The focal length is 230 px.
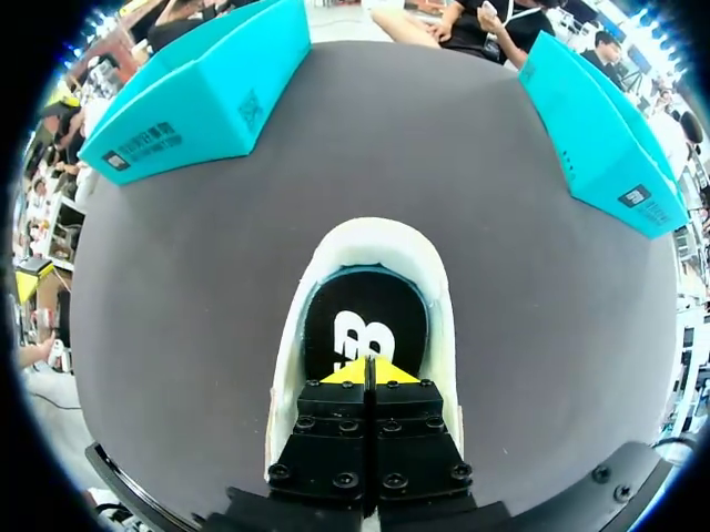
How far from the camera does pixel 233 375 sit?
176mm

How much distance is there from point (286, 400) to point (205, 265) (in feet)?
0.581

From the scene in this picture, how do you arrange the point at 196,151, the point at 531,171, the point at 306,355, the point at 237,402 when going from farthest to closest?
the point at 531,171 > the point at 196,151 > the point at 237,402 > the point at 306,355

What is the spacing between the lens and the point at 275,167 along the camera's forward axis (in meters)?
0.216

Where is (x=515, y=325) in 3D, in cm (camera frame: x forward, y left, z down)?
(18.7, -13.6, 5.0)

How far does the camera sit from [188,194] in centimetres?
21.2

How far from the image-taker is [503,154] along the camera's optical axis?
22.4cm

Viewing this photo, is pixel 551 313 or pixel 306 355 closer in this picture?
pixel 306 355

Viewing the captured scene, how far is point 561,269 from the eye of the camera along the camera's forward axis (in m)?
0.197

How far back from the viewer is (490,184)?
0.704ft

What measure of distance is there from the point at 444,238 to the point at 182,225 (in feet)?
0.945

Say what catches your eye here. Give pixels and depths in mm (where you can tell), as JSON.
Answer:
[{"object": "shoe", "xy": [438, 300]}, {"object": "teal shoebox", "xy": [201, 93]}, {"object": "black insole", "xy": [366, 316], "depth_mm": 103}]

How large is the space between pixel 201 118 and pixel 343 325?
24.1 centimetres

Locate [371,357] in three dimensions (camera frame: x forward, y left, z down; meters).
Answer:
(0.102, 0.000, 0.039)

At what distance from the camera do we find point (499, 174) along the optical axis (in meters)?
0.218

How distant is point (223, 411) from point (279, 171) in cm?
25.5

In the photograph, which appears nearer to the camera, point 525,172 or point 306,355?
point 306,355

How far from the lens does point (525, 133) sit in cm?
23.5
